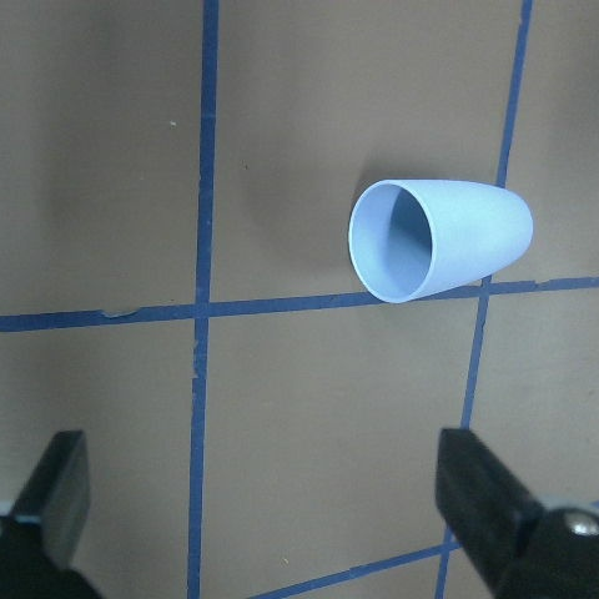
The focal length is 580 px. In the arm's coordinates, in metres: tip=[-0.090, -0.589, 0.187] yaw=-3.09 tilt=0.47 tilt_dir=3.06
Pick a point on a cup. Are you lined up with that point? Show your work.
Cup: pixel (447, 246)
Spot straight below the gripper: (84, 280)
Gap right in the picture ≈ 0.201 m
Gap up in the picture ≈ 0.015 m
Picture right, in the arm's axes = (cos(yaw), sin(yaw)) = (cos(-3.09), sin(-3.09)) = (-0.999, -0.052)
Picture up, in the arm's axes = (-sin(yaw), cos(yaw)) = (0.052, -0.999)
Move = gap right × picture right + gap up × picture up = 0.201 × (-0.999, -0.052) + 0.015 × (0.052, -0.999) = (-0.200, -0.025) m
Goal = tip + move = (-0.090, -0.589) + (-0.200, -0.025) = (-0.290, -0.614) m
Distance to move = √((-0.200)² + (-0.025)²) = 0.202 m
Lined up (within 0.02 m)? 0.202 ≥ 0.02, so no
